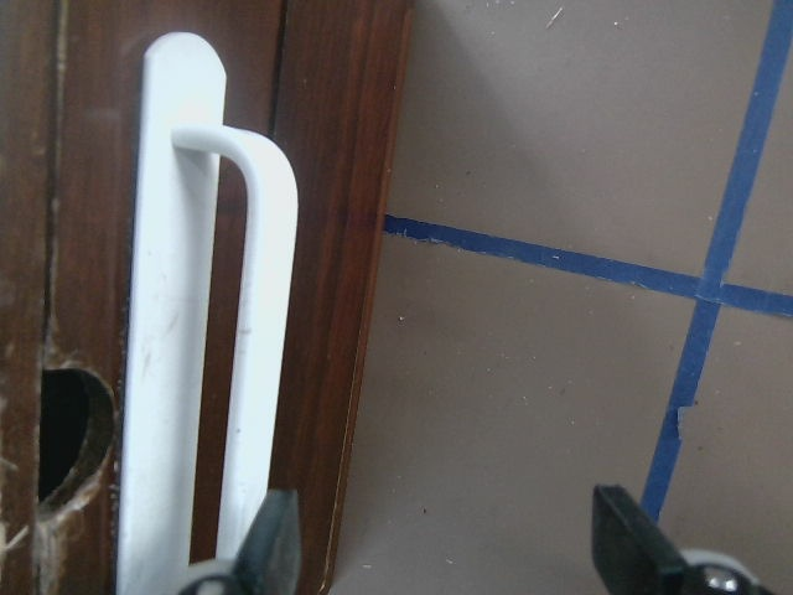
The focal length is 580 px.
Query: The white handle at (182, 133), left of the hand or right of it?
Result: Left.
